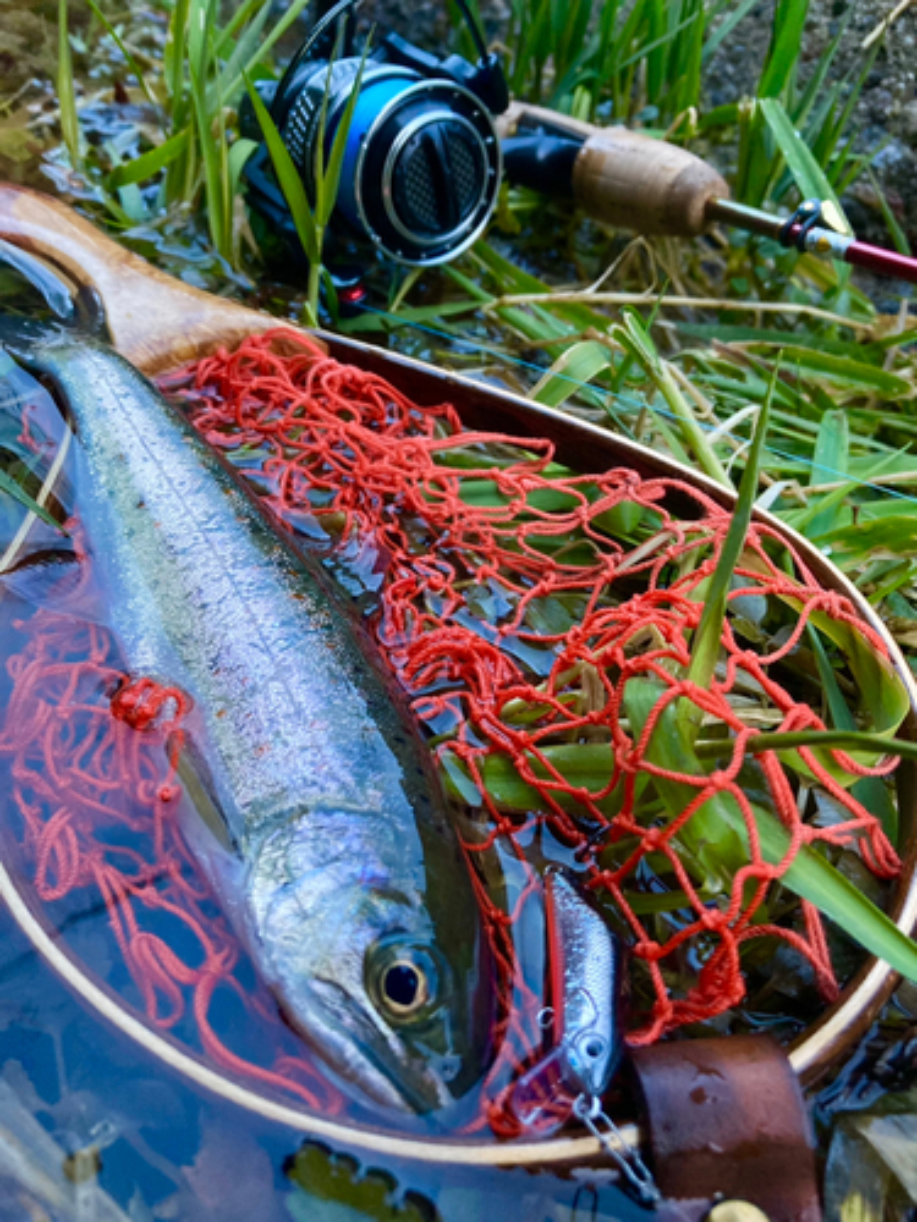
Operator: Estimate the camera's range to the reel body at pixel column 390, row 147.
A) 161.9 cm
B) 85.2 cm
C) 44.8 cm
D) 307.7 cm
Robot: C
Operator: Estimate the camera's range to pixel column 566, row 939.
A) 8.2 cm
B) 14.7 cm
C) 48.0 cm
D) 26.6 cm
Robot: D
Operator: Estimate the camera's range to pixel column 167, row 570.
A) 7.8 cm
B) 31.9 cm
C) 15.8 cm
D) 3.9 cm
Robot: B
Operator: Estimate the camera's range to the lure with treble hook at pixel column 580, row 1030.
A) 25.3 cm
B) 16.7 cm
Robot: A
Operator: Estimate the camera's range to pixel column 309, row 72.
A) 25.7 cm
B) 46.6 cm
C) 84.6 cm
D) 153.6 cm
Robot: B
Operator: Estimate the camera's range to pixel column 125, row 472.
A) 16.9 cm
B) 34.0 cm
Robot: B
